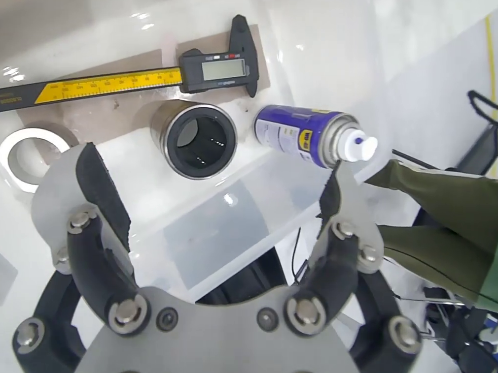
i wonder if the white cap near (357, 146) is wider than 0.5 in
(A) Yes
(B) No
A
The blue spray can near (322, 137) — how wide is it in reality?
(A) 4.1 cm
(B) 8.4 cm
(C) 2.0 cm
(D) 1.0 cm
A
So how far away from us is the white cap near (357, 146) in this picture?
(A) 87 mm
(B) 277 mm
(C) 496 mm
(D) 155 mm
D
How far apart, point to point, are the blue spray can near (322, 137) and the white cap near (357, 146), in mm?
23 mm
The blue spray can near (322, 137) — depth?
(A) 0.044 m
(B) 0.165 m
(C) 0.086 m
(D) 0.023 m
B
